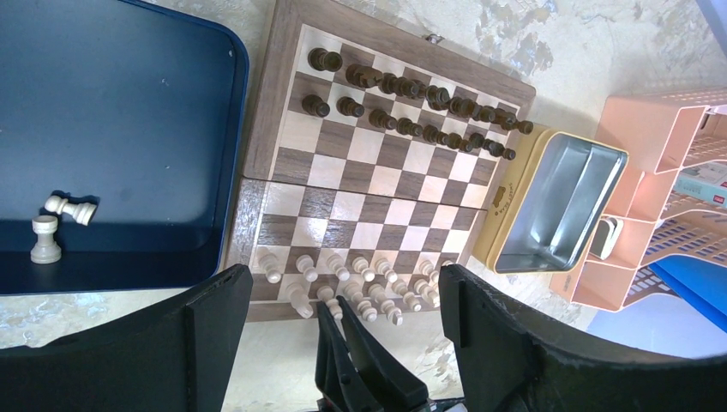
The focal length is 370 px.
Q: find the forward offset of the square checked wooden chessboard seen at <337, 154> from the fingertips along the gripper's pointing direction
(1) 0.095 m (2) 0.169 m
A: 2
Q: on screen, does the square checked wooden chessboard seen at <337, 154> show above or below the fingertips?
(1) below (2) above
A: 2
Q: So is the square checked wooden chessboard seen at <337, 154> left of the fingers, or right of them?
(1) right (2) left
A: 2
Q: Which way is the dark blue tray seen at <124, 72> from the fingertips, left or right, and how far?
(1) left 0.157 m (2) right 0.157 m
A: 1
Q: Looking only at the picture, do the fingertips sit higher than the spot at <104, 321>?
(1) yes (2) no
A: 1
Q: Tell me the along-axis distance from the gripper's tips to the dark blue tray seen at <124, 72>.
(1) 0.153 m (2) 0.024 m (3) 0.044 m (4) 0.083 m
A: 1
